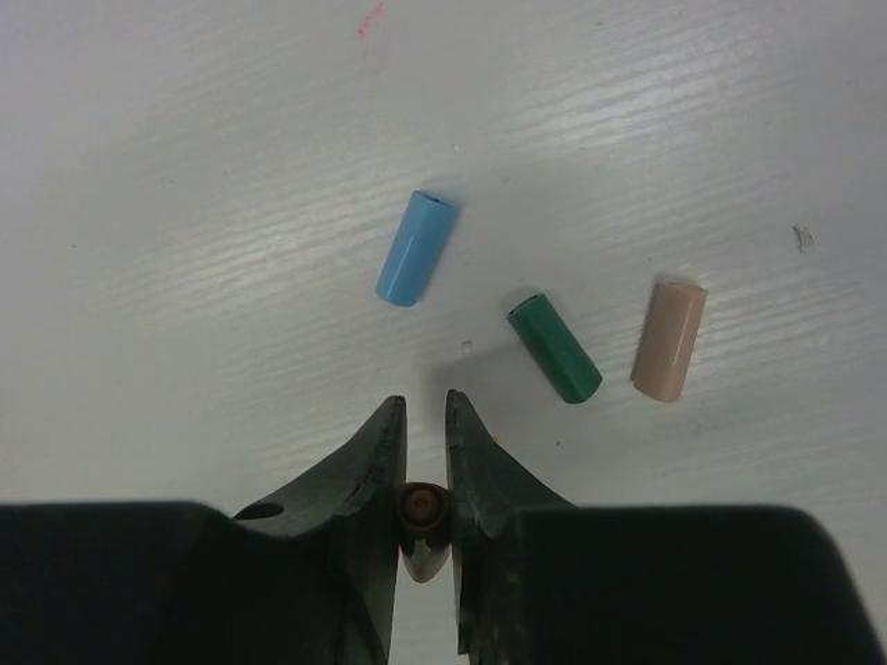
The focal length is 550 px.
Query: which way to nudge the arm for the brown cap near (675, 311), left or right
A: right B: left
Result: A
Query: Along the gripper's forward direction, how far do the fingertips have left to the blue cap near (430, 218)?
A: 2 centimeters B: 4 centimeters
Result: B
